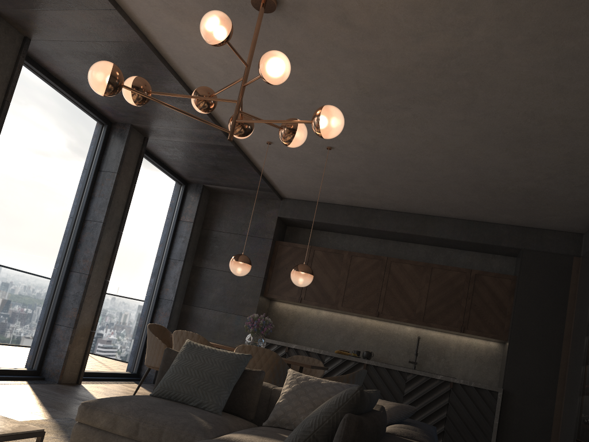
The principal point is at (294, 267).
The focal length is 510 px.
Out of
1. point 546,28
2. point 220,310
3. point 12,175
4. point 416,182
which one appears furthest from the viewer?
point 220,310

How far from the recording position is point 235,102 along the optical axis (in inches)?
127

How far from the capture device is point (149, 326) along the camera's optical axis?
17.7ft

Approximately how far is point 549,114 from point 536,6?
124 cm

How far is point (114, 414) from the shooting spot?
9.32 ft

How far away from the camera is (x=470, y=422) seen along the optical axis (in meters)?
6.22

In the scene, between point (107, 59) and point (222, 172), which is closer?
point (107, 59)

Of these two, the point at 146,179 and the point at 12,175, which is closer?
the point at 12,175

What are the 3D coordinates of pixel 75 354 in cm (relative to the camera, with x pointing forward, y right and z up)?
(564, -243, -97)

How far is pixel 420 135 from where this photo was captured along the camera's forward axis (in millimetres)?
4758

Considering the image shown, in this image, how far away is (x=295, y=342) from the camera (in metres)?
7.61

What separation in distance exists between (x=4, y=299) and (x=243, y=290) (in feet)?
10.7

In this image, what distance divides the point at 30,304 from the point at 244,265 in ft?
7.37

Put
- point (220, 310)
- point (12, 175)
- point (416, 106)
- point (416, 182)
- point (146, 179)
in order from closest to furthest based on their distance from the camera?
1. point (416, 106)
2. point (12, 175)
3. point (416, 182)
4. point (146, 179)
5. point (220, 310)

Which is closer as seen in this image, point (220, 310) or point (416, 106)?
point (416, 106)

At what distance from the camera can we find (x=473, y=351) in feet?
22.7

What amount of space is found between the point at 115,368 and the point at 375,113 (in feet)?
15.5

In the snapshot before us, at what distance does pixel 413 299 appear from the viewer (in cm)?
694

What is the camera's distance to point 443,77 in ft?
12.4

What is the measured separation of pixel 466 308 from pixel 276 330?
278 centimetres

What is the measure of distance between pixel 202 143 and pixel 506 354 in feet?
15.0

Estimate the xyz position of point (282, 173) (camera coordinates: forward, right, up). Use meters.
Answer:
(6.59, -0.15, 1.22)

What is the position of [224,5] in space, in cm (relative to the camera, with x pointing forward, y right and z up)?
(350, -49, 180)
